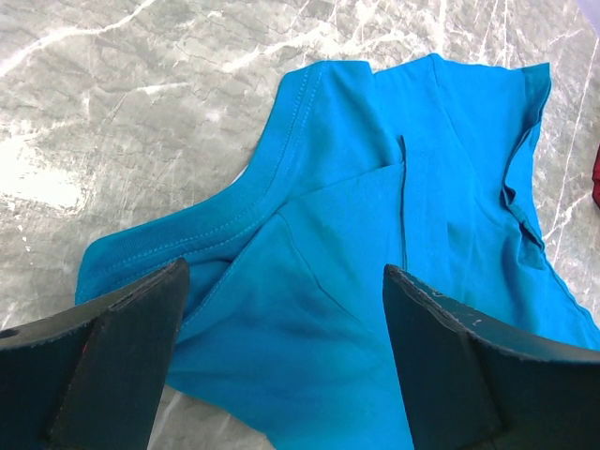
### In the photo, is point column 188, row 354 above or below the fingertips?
In the photo, point column 188, row 354 is below the fingertips.

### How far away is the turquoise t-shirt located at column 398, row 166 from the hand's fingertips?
5.4 inches from the fingertips.

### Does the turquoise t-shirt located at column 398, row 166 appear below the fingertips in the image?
No.

